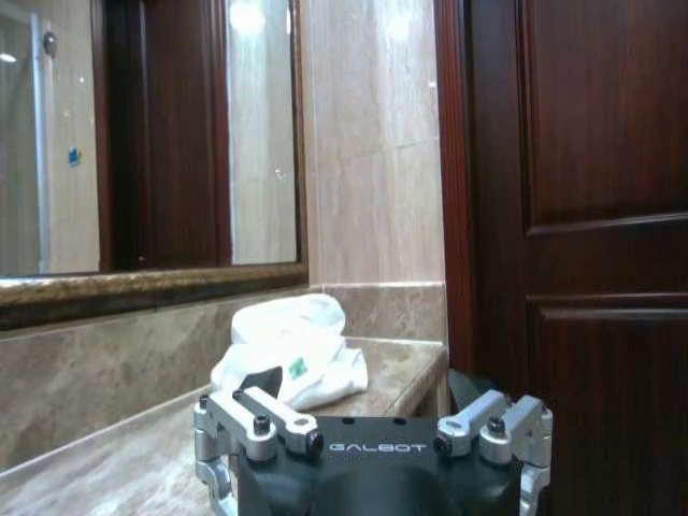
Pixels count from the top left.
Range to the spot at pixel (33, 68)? ~1.85 m
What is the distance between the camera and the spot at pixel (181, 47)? ~1.54 m
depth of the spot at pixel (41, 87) ~1.85 m
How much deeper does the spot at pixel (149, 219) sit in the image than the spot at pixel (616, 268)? ~0.77 m
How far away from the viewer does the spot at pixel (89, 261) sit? ~1.62 m
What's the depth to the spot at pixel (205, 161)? ~1.46 m
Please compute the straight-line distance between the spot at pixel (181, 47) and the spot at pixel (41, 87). ~0.95 m
